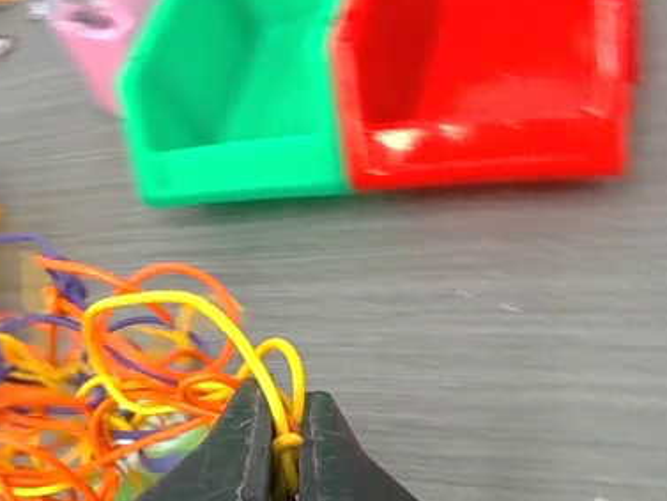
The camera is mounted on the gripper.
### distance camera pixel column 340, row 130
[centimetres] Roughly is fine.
36 cm

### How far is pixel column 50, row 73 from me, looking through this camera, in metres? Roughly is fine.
0.60 m

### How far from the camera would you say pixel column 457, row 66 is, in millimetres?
429 mm

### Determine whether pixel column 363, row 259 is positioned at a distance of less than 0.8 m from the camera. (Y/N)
Y

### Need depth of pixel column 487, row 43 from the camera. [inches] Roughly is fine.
17 in

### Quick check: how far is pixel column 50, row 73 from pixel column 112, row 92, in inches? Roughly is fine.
5 in

